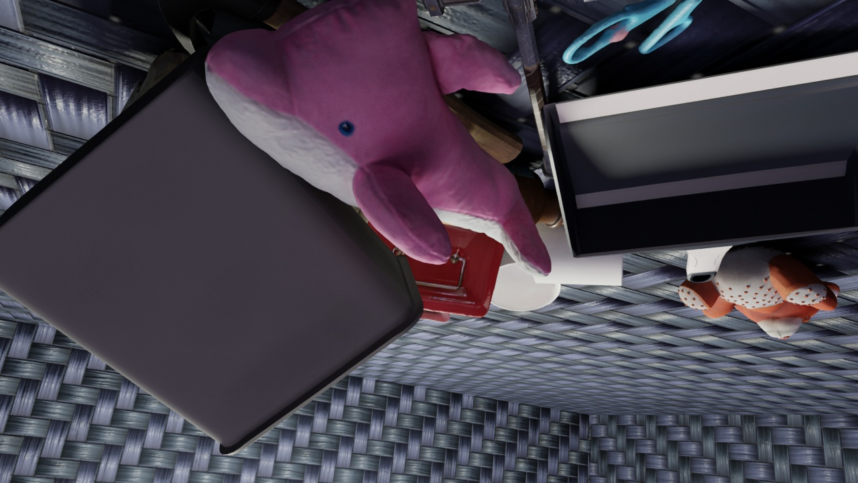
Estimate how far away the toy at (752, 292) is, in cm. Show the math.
Endpoints: (678, 291), (839, 287)
Actual size ≈ 20.0 cm
Size in pixels = √((839 - 678)² + (291 - 287)²) = 161 px
Focal length ≈ 620 px
Depth = focal length · actual size / size in pixels = 620 · 20.0 / 161 = 77.0 cm
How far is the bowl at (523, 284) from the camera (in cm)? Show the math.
Endpoints: (500, 264), (556, 297)
Actual size ≈ 8.8 cm
Size in pixels = √((556 - 500)² + (297 - 264)²) = 65 px
Depth = focal length · actual size / size in pixels = 620 · 8.8 / 65 = 83.9 cm
